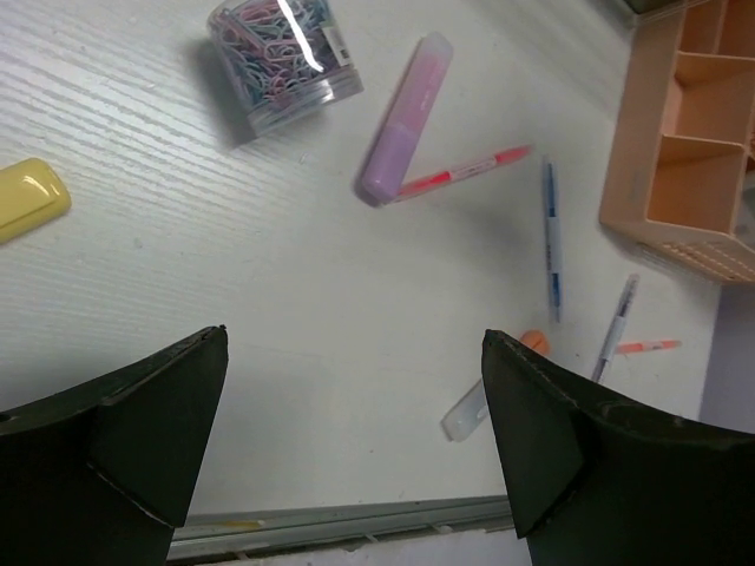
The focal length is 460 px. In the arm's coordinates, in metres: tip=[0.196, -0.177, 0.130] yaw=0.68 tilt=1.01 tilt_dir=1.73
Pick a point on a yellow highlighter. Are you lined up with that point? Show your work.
Yellow highlighter: pixel (35, 197)
Spot straight below the gripper: (221, 308)
Offset right in the image ≈ -0.079 m
Offset up in the image ≈ 0.050 m
Image right, in the arm's axes = (cos(yaw), sin(yaw)) = (cos(0.68), sin(0.68)) = (0.778, 0.629)
Image up, in the arm's axes = (-sin(yaw), cos(yaw)) = (-0.629, 0.778)
Move = offset right · image right + offset up · image up = -0.079 · (0.778, 0.629) + 0.050 · (-0.629, 0.778) = (-0.093, -0.011) m
Target = tip + move = (0.196, -0.177) + (-0.093, -0.011) = (0.103, -0.188) m
Length of the move = √((-0.093)² + (-0.011)²) = 0.094 m
Lined up (within 0.02 m)? 0.094 ≥ 0.02, so no
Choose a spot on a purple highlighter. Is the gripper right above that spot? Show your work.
Purple highlighter: pixel (386, 170)
Spot straight below the gripper: (221, 308)
Offset right in the image ≈ 0.092 m
Offset up in the image ≈ 0.079 m
Image right, in the arm's axes = (cos(yaw), sin(yaw)) = (cos(0.68), sin(0.68)) = (0.778, 0.629)
Image up, in the arm's axes = (-sin(yaw), cos(yaw)) = (-0.629, 0.778)
Move = offset right · image right + offset up · image up = 0.092 · (0.778, 0.629) + 0.079 · (-0.629, 0.778) = (0.022, 0.119) m
Target = tip + move = (0.196, -0.177) + (0.022, 0.119) = (0.218, -0.058) m
Length of the move = √(0.022² + 0.119²) = 0.121 m
Lined up (within 0.02 m)? 0.121 ≥ 0.02, so no
